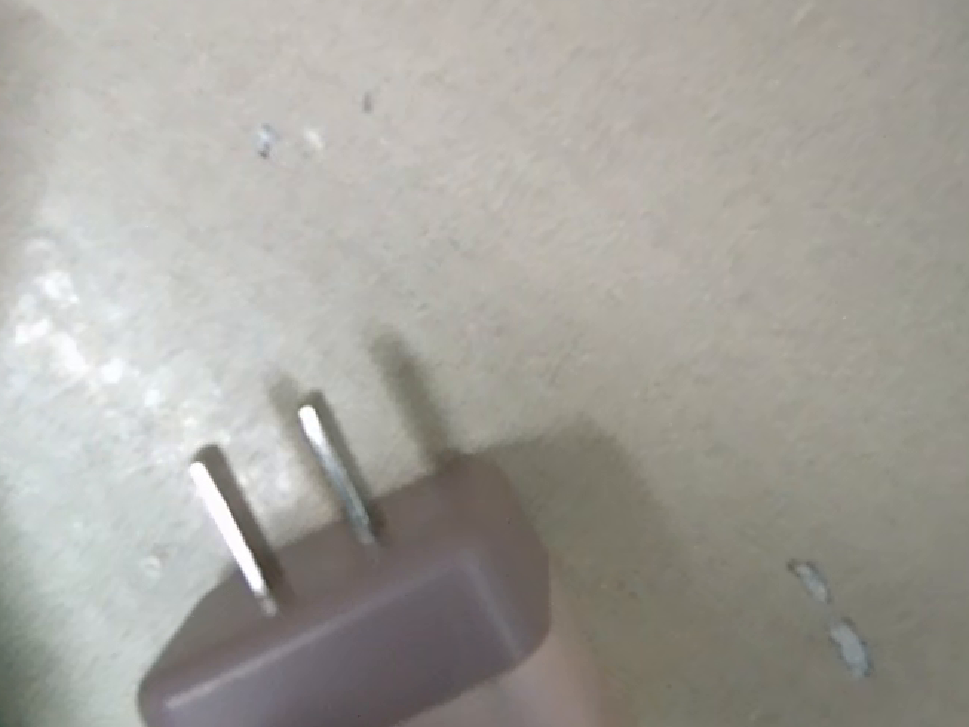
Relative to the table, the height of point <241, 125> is 0.0 in.
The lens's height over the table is 4.7 in.
